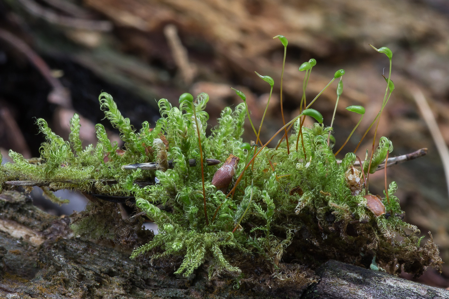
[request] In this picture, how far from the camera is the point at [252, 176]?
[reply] 4.6 cm
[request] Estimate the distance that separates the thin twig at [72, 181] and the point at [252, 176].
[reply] 2.1 cm
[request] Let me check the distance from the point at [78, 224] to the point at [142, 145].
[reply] 1.3 cm
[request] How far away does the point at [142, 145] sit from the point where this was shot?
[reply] 4.8 cm
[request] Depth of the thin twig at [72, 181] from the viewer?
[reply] 4.4 cm
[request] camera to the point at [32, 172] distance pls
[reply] 4.4 cm
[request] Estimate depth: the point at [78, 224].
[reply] 4.9 cm
